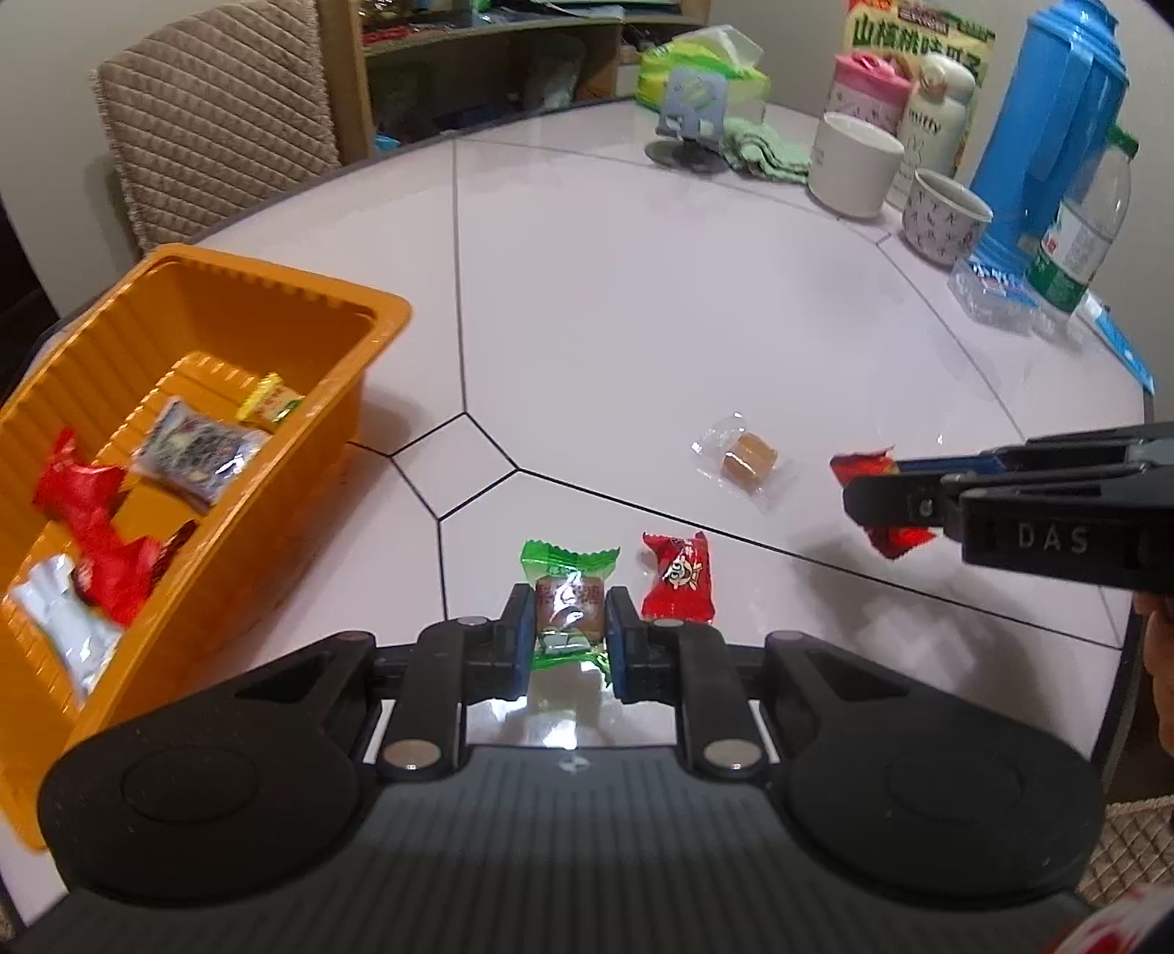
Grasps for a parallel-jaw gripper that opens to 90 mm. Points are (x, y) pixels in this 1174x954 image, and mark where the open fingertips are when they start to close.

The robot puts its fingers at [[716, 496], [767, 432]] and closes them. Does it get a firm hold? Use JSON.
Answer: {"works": true}

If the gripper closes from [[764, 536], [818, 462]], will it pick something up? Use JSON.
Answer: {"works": false, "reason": "misses"}

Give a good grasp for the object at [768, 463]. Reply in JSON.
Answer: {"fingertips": [[712, 441], [783, 491]]}

